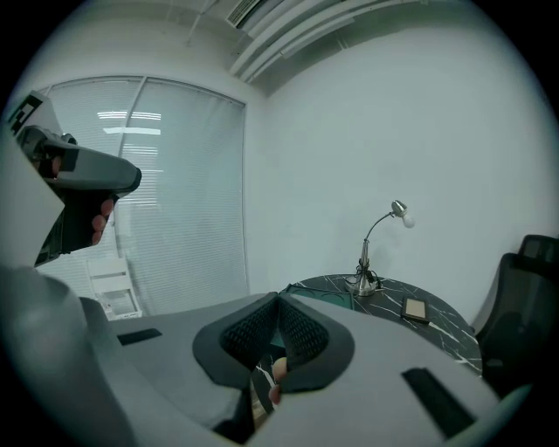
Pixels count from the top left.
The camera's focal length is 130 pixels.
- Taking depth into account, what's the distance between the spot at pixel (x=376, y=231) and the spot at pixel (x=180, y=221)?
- 140.8 cm
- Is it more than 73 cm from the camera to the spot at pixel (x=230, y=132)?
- Yep
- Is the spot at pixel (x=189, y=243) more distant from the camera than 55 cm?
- Yep
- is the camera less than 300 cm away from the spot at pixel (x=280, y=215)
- Yep
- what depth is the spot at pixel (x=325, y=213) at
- 99.5 cm
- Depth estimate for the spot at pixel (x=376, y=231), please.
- 73.8 cm
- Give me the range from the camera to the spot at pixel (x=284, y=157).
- 123.6 cm
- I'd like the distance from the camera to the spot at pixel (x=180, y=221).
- 88.3 cm
